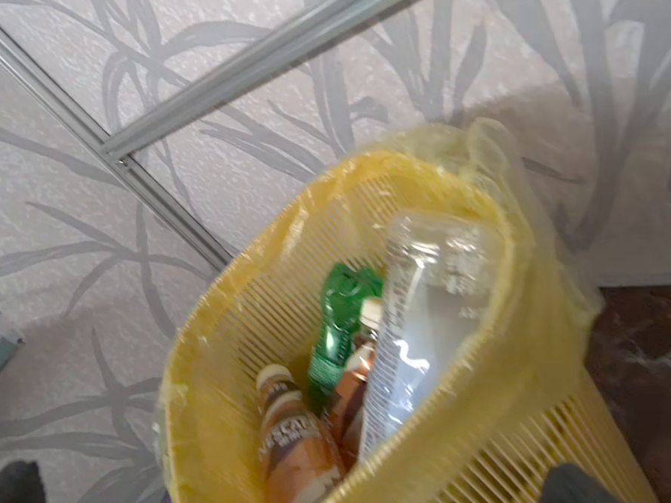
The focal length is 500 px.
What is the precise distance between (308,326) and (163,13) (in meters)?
0.38

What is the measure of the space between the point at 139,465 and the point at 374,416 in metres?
0.73

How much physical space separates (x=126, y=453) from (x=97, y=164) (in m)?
0.47

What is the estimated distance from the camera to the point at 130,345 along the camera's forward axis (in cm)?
87.4

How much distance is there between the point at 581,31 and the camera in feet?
1.33

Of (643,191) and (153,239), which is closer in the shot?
(643,191)

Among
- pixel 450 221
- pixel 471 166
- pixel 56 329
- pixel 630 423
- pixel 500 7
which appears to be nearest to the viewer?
pixel 450 221

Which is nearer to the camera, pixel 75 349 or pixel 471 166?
pixel 471 166

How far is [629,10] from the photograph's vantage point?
38.1 cm

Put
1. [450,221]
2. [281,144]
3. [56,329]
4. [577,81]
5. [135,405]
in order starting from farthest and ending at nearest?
[135,405] > [56,329] > [281,144] > [577,81] > [450,221]

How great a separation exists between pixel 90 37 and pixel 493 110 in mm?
535

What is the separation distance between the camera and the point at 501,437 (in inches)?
10.52

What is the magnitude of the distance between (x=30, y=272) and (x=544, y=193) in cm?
73.7

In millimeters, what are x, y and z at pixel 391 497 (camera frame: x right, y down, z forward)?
(24, 104, 247)

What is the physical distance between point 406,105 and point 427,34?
0.09 m

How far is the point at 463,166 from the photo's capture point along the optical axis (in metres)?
0.31

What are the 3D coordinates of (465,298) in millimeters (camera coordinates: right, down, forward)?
(60, 20, 254)

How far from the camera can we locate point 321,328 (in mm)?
486

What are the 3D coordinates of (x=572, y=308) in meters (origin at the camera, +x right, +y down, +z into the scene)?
(0.128, 0.027, 0.297)

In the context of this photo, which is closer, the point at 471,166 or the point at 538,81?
the point at 471,166

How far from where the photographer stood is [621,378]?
1.671 feet

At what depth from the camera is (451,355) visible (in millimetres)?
258

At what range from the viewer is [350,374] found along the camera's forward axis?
405mm
